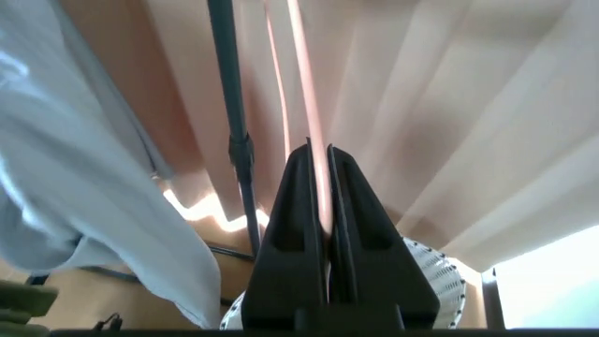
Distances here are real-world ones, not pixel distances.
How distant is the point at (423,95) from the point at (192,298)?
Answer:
About 0.542 m
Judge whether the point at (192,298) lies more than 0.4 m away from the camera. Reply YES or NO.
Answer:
YES
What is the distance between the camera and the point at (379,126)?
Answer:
About 0.627 m
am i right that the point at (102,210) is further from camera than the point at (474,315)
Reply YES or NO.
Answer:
NO
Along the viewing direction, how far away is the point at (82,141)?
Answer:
About 0.249 m
